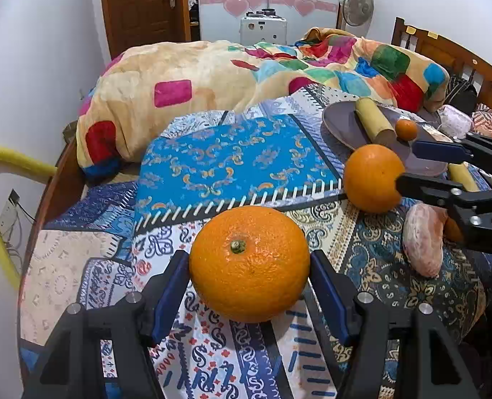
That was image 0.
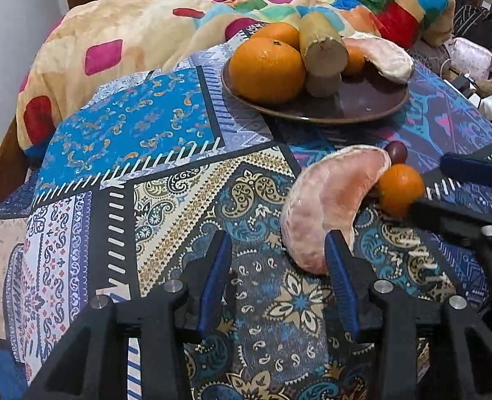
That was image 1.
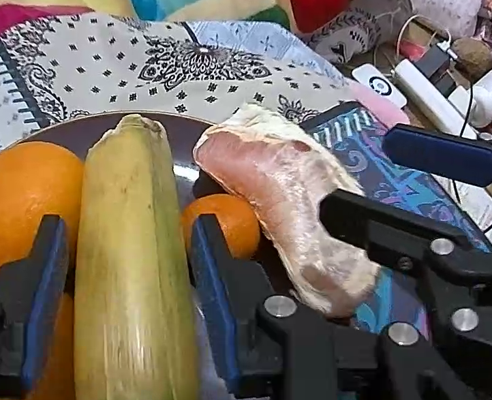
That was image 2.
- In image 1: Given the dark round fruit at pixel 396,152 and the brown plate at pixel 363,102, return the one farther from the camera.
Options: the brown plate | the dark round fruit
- the brown plate
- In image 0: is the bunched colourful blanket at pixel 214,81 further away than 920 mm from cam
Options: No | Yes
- No
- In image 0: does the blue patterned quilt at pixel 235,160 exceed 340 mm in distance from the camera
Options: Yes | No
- No
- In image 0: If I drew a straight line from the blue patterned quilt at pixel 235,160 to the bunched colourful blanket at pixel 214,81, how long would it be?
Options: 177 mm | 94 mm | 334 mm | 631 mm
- 334 mm
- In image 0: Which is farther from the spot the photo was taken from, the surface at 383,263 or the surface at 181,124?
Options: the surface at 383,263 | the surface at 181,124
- the surface at 181,124
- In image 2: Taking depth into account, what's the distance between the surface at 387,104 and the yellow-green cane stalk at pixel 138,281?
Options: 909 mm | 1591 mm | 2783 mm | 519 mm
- 519 mm
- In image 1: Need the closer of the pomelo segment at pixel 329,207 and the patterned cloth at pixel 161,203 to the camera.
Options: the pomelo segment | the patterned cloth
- the pomelo segment
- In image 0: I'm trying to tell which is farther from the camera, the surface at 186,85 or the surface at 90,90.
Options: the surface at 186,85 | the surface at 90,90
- the surface at 90,90
